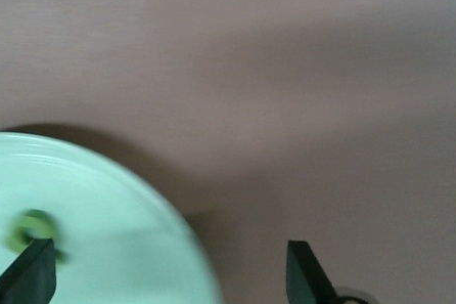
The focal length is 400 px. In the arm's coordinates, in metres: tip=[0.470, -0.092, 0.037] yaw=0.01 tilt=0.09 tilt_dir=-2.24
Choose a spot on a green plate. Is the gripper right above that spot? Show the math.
Green plate: at (136, 279)
Going straight down, the gripper lands at: (175, 239)
Error right in the picture: about -0.025 m
Error up in the picture: about -0.036 m
Picture right, in the arm's axes = (cos(yaw), sin(yaw)) = (cos(0.01), sin(0.01)) = (1.000, 0.010)
Picture up, in the arm's axes = (-sin(yaw), cos(yaw)) = (-0.010, 1.000)
Move = error right * picture right + error up * picture up = -0.025 * (1.000, 0.010) + (-0.036) * (-0.010, 1.000) = (-0.025, -0.036) m
New position = tip + move = (0.470, -0.092) + (-0.025, -0.036) = (0.445, -0.128) m
Distance to move = sqrt((-0.025)^2 + (-0.036)^2) = 0.044 m
Lined up (within 0.02 m)? 0.044 >= 0.02, so no
